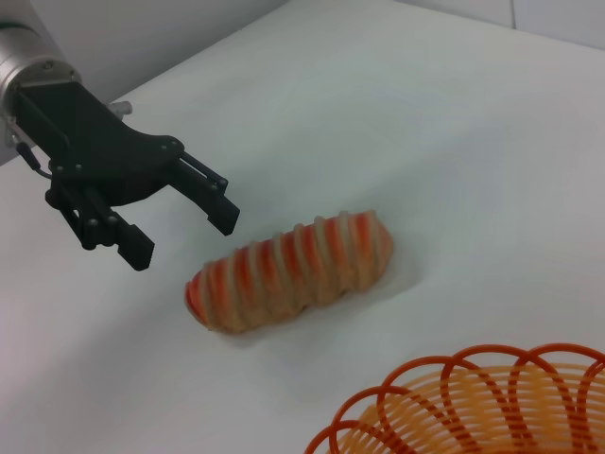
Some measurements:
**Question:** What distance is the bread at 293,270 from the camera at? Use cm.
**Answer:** 38.1 cm

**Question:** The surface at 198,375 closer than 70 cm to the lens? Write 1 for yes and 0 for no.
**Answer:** 1

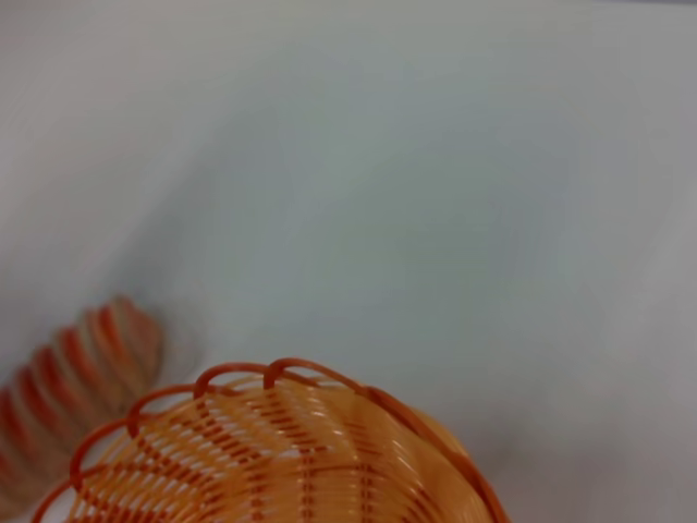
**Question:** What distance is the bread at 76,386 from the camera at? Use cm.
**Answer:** 34.7 cm

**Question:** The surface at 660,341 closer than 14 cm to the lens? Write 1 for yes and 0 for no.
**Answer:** 0

